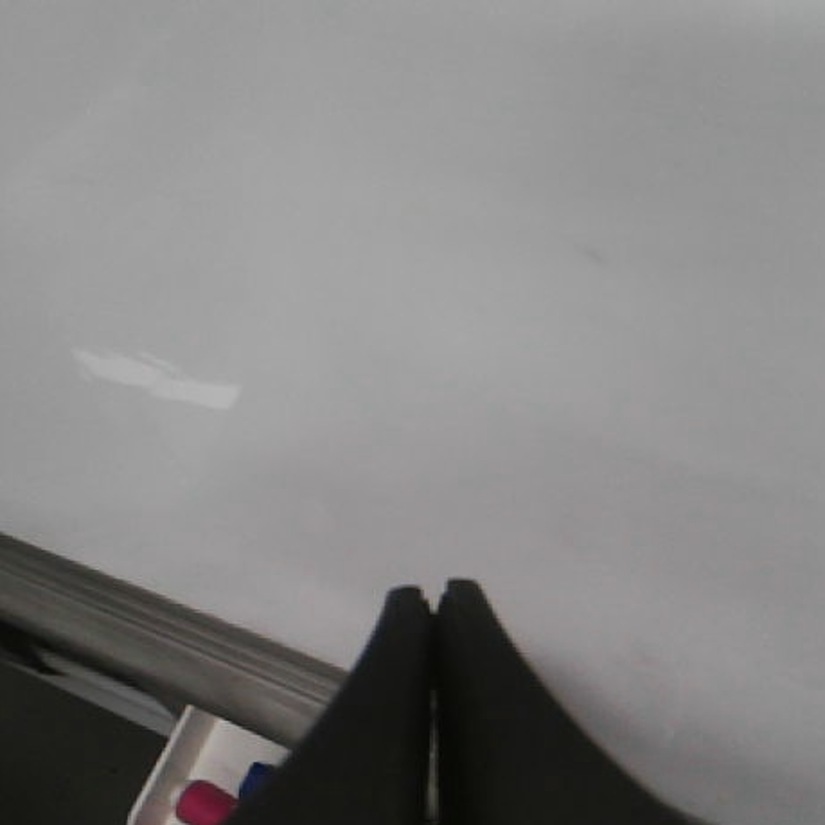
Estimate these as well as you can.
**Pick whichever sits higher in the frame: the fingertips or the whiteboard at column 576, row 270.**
The whiteboard at column 576, row 270.

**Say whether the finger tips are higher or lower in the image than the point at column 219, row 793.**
Higher.

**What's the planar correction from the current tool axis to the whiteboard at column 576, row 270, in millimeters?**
29 mm to the right and 35 mm up.

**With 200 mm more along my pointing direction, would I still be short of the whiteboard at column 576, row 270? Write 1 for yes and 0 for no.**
0

